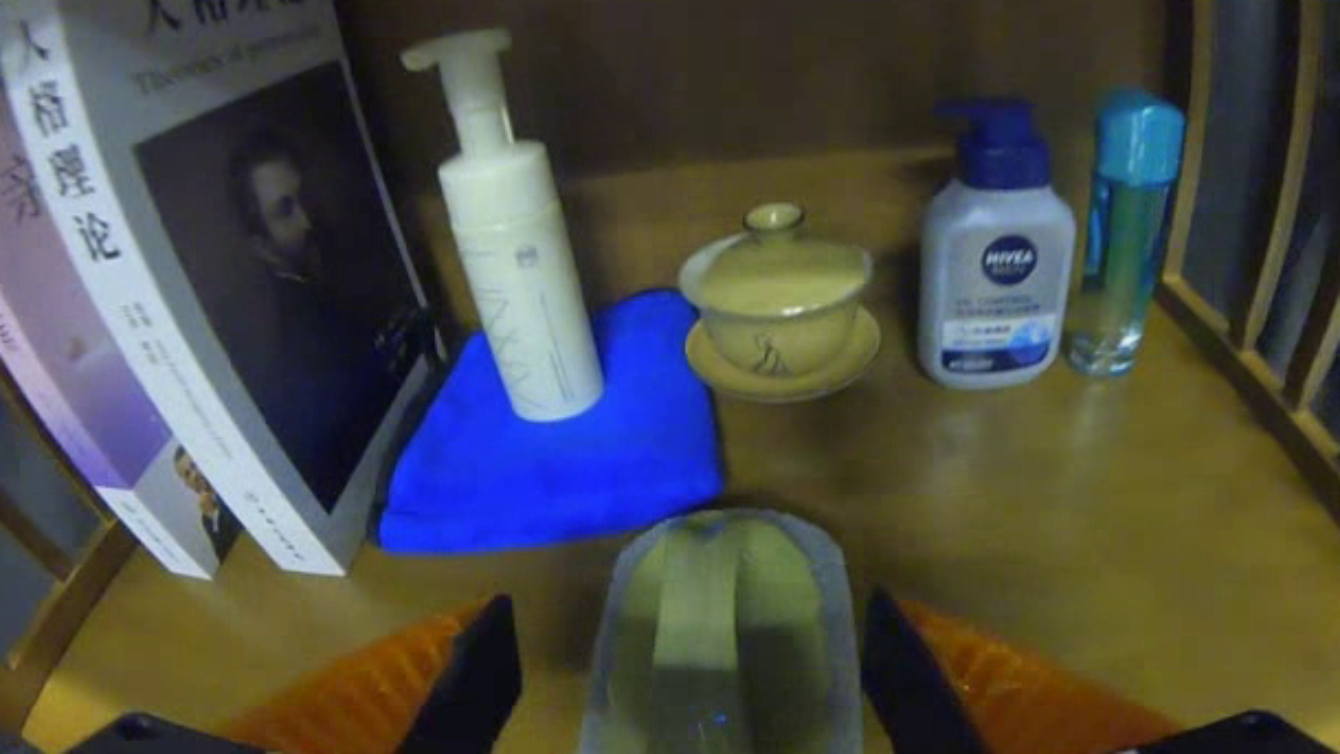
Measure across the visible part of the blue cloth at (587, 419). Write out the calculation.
Real span ≈ 12.5 cm
Endpoints: (403, 454), (707, 397)
Span in pixels = √((707 − 403)² + (454 − 397)²) = 309 px
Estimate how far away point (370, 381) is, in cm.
29.0
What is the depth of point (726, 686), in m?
0.142
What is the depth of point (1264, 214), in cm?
23.3
